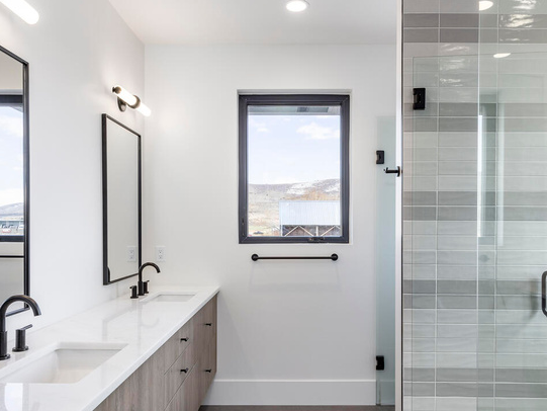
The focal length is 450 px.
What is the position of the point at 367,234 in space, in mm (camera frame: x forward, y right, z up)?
(3178, 673, -212)

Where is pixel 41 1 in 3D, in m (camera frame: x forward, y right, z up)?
(1.92, -0.96, 0.84)

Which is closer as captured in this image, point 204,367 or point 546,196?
point 546,196

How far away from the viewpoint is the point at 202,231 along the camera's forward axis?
3.21 metres

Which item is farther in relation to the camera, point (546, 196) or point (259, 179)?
point (259, 179)

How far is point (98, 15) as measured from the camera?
2471 mm

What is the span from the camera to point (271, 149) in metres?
3.36

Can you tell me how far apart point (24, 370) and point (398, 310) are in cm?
160

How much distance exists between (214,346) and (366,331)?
108 centimetres

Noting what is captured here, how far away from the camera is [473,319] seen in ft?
6.95

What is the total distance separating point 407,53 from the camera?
2191 millimetres

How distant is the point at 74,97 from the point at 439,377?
221 centimetres

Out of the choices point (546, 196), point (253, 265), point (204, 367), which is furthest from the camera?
point (253, 265)

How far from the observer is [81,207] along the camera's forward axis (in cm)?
223

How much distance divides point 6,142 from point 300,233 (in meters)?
2.07

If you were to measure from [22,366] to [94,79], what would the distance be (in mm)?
1547

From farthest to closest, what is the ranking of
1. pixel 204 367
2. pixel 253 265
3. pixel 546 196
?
pixel 253 265, pixel 204 367, pixel 546 196

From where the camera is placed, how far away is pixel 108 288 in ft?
8.33

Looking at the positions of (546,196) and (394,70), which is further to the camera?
(394,70)

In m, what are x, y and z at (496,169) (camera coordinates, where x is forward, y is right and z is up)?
(1.46, 0.73, 0.11)

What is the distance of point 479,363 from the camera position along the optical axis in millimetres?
1500

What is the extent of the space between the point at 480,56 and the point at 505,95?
1.20 ft

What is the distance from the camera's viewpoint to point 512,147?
4.48 feet
